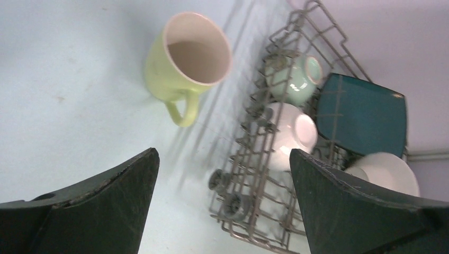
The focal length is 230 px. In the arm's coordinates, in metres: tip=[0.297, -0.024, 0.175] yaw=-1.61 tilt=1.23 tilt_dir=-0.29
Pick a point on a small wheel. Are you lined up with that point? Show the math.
Small wheel: at (220, 177)
Where the gripper would land if it went straight down: (146, 171)
Offset right in the image ≈ 0.085 m
Offset up in the image ≈ -0.007 m
Image right, in the arm's axes = (cos(yaw), sin(yaw)) = (cos(-1.61), sin(-1.61)) = (-0.039, -0.999)
Image up, in the arm's axes = (-sin(yaw), cos(yaw)) = (0.999, -0.039)
Move = offset right · image right + offset up · image up = 0.085 · (-0.039, -0.999) + (-0.007) · (0.999, -0.039) = (-0.010, -0.085) m
Target = tip + move = (0.297, -0.024) + (-0.010, -0.085) = (0.287, -0.109) m
Length of the move = √((-0.010)² + (-0.085)²) = 0.086 m
Lined up (within 0.02 m)? 0.086 ≥ 0.02, so no
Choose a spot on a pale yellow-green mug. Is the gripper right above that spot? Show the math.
Pale yellow-green mug: at (189, 59)
Where the gripper would land if it went straight down: (146, 171)
Offset right in the image ≈ 0.029 m
Offset up in the image ≈ 0.141 m
Image right, in the arm's axes = (cos(yaw), sin(yaw)) = (cos(-1.61), sin(-1.61)) = (-0.039, -0.999)
Image up, in the arm's axes = (-sin(yaw), cos(yaw)) = (0.999, -0.039)
Move = offset right · image right + offset up · image up = 0.029 · (-0.039, -0.999) + 0.141 · (0.999, -0.039) = (0.140, -0.034) m
Target = tip + move = (0.297, -0.024) + (0.140, -0.034) = (0.437, -0.058) m
Length of the move = √(0.140² + (-0.034)²) = 0.144 m
Lined up (within 0.02 m)? 0.144 ≥ 0.02, so no
